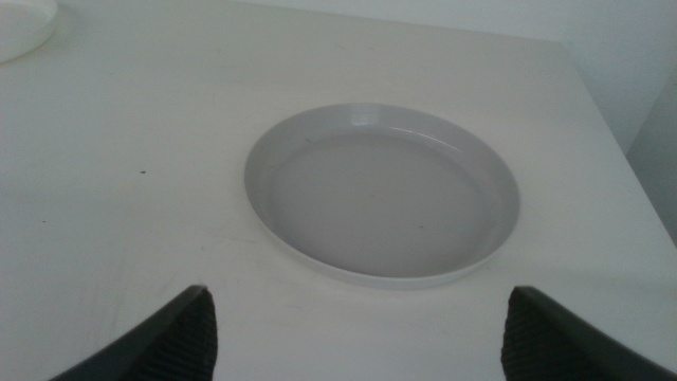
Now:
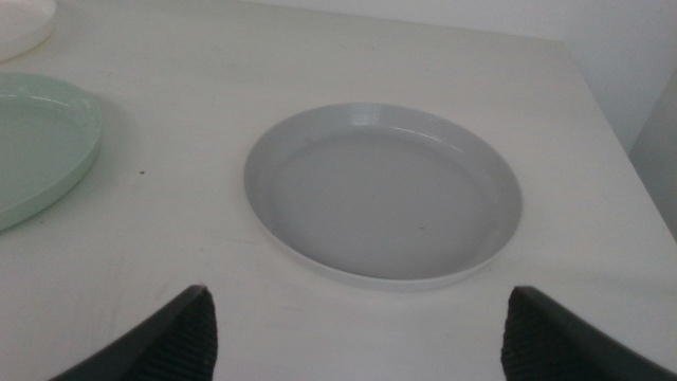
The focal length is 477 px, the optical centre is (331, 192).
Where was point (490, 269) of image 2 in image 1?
[488, 268]
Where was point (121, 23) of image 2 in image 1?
[121, 24]
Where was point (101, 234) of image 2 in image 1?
[102, 233]
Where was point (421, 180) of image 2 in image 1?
[420, 180]
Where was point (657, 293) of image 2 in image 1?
[654, 292]
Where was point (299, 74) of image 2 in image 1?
[299, 75]
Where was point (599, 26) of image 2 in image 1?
[597, 27]
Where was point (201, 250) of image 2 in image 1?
[202, 249]
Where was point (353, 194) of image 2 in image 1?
[353, 193]
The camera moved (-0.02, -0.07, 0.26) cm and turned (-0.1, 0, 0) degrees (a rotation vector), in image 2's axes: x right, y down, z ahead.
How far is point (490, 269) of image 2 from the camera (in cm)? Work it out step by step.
Match in image 1: (488, 268)
Lens distortion: small
With the camera's turn undone = (488, 268) rotated by (0.1, 0, 0) degrees = (488, 267)
Shift in x = 488 − 490 = -2 px, too small to triangulate
Depth by eye ≈ 28.4 cm
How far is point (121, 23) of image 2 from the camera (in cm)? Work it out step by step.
Match in image 1: (121, 24)
Lens distortion: small
With the camera's turn undone = (121, 24) rotated by (0.1, 0, 0) degrees = (121, 23)
Shift in x = 121 − 121 = 0 px, too small to triangulate
Depth by eye ≈ 52.0 cm
